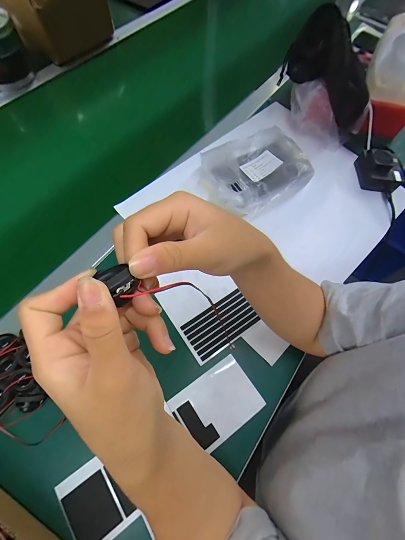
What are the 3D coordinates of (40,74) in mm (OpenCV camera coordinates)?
(-399, -481, 628)

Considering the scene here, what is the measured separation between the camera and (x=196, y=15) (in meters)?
0.93

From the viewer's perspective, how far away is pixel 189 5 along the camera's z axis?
893mm

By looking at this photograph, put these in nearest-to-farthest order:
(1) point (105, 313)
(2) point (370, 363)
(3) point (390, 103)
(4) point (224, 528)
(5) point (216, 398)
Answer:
(1) point (105, 313) → (4) point (224, 528) → (2) point (370, 363) → (5) point (216, 398) → (3) point (390, 103)

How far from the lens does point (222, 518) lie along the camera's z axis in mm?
228

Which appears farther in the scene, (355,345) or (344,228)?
(344,228)

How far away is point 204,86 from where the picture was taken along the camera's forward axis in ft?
3.88

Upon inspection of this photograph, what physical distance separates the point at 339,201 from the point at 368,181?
0.06 meters

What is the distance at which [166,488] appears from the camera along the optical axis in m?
0.18

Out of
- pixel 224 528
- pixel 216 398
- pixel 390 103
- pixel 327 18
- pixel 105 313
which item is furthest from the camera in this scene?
pixel 390 103

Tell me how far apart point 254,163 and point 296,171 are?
86 millimetres

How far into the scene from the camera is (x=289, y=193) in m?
0.47

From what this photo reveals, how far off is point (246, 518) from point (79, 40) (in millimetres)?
979

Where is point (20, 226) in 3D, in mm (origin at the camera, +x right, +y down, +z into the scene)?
(-745, -177, 1044)

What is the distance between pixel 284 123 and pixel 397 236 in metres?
0.70

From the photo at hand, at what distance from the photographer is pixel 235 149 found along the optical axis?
50.6 centimetres

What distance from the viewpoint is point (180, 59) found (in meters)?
1.08

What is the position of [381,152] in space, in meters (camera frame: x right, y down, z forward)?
(0.347, -0.229, 0.496)

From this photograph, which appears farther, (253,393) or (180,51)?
(180,51)

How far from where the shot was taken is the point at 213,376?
36.6cm

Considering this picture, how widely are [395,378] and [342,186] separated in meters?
0.43

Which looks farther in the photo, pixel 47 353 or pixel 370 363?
pixel 370 363

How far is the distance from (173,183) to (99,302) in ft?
1.31
